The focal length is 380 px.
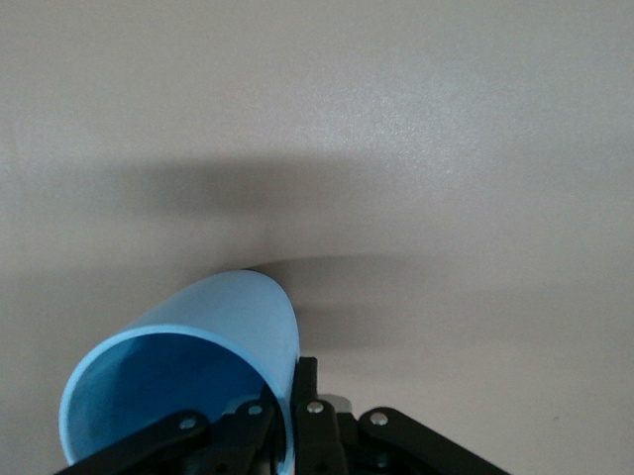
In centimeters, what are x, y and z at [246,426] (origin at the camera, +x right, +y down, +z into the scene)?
(-2.1, 5.4, 11.0)

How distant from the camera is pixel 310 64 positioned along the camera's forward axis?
201 millimetres

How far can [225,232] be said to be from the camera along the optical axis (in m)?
0.221

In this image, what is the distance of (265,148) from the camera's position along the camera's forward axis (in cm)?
21.1

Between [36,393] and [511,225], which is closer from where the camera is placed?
[511,225]

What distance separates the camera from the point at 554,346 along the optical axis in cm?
23.2

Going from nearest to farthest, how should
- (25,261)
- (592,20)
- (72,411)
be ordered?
(72,411)
(592,20)
(25,261)

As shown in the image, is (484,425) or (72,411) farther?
(484,425)

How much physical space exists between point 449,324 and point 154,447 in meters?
0.179

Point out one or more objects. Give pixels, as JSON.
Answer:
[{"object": "cup", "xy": [204, 340]}]

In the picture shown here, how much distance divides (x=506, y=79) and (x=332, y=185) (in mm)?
108

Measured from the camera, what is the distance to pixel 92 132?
0.210 meters

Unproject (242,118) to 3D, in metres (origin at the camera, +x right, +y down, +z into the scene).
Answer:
(-0.042, -0.066, 0.207)

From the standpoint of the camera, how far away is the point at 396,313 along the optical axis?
22.9cm

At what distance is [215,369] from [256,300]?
0.062 m

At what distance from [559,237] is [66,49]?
0.951 feet

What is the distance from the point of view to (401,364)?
0.775 feet

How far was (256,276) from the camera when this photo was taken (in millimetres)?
210
